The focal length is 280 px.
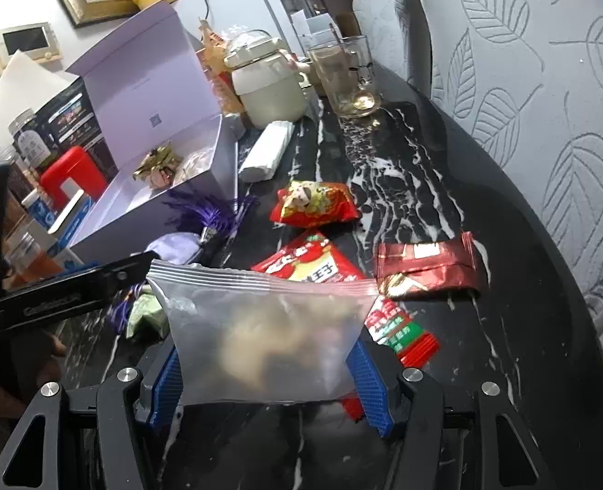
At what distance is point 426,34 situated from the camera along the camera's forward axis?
0.399m

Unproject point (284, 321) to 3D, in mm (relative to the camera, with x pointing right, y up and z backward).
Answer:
(-6, -28, -103)

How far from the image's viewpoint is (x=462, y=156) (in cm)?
23.9

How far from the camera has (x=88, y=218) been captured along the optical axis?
0.319 metres

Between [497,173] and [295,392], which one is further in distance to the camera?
[497,173]

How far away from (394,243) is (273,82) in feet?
1.012

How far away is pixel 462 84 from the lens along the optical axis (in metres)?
0.301

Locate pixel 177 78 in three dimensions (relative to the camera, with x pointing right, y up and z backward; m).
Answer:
(-0.199, 0.281, -0.380)

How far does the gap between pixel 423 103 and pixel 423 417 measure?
40.3cm

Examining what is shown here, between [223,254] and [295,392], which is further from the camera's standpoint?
[223,254]

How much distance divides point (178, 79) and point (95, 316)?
38.5 centimetres

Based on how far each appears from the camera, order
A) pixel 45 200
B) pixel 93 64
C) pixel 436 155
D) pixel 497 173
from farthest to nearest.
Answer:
1. pixel 93 64
2. pixel 45 200
3. pixel 436 155
4. pixel 497 173

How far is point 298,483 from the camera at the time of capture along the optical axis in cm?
10.4

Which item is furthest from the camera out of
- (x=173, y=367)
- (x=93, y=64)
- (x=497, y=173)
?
(x=93, y=64)

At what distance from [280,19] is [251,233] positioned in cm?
99.0

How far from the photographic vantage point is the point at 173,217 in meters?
0.275

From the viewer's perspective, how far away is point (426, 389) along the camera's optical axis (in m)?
0.069

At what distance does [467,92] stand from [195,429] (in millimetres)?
463

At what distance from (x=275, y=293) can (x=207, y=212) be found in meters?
0.182

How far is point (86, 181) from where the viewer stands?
0.353 meters

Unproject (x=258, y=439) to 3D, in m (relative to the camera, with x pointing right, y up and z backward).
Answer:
(-0.021, -0.107, -0.127)

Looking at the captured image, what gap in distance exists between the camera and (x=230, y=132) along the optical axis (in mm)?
417

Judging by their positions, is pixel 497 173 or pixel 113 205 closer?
pixel 497 173
